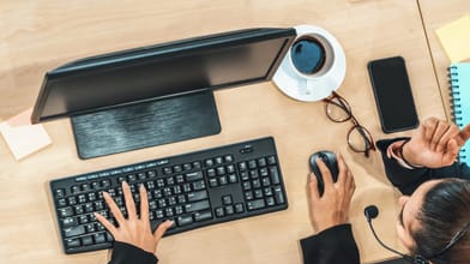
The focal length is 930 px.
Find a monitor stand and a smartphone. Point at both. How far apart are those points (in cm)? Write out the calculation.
Monitor stand: pixel (145, 124), depth ≈ 175.9 cm
Smartphone: pixel (392, 94), depth ≈ 183.5 cm
Gap in the image plane ≈ 48.0 cm
Depth gap = 183.5 - 175.9 = 7.6 cm
Total distance = √(gap in the image plane² + depth gap²) = √(48.0² + 7.6²) = 48.6 cm
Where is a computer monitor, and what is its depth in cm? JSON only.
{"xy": [156, 88], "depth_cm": 166.1}
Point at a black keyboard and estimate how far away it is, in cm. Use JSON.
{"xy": [175, 192], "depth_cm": 174.0}
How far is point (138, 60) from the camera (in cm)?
145.7
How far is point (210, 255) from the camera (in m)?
1.758
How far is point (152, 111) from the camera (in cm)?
176.2
